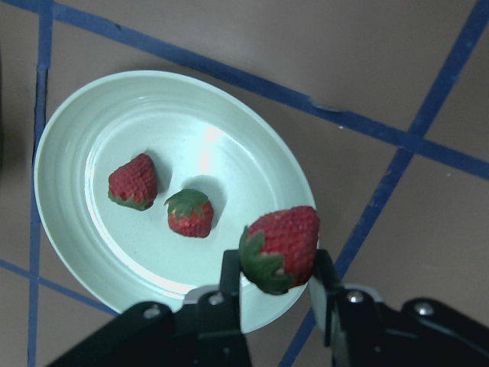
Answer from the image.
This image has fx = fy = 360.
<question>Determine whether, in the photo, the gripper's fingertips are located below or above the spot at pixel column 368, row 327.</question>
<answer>above</answer>
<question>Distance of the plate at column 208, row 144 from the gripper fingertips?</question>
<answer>roughly 10.0 centimeters</answer>
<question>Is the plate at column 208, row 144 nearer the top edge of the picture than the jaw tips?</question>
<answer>yes</answer>
